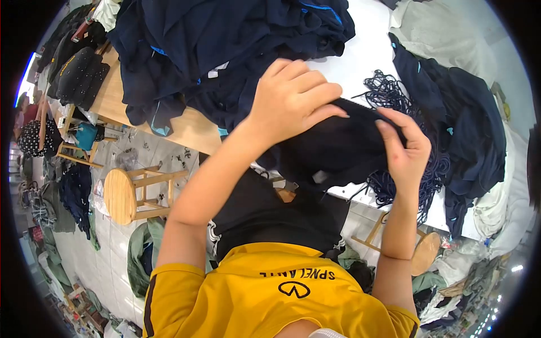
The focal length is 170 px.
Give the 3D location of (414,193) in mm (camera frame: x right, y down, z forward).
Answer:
(204, 37, 193)

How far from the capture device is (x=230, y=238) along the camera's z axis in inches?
16.50

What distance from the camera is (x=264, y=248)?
0.350m

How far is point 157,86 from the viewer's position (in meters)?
0.359

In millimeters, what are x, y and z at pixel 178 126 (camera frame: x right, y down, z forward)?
(-300, -127, 462)

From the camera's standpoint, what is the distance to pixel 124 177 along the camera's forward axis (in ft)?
1.961

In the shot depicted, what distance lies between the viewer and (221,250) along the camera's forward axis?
1.283 ft

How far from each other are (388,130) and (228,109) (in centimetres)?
35.9

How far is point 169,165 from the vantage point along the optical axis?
119.1 cm

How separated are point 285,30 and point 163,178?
1.022 meters

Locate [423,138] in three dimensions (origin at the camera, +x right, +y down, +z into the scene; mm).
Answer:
(183, -37, 156)

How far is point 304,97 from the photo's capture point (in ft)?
0.550

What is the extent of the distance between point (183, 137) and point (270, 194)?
1.086 ft

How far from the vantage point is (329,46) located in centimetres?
39.6

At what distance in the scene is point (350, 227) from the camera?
1256 millimetres

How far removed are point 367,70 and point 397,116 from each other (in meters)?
0.479

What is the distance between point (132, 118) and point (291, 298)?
65.2 centimetres
